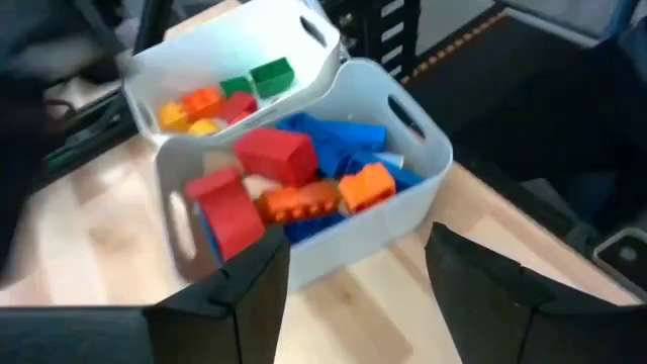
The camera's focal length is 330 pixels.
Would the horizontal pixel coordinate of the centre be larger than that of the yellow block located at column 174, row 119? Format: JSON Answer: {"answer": "yes"}
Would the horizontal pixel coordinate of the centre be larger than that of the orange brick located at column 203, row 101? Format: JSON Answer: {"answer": "yes"}
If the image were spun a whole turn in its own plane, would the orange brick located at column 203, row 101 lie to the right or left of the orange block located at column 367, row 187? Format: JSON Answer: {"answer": "left"}
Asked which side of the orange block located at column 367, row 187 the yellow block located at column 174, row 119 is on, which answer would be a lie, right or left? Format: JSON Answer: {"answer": "right"}
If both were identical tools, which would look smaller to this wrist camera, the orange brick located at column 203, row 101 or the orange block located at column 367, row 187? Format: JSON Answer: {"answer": "the orange brick"}
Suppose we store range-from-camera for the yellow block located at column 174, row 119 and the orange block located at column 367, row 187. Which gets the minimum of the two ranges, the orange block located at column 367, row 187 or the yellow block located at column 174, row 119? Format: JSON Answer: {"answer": "the orange block"}
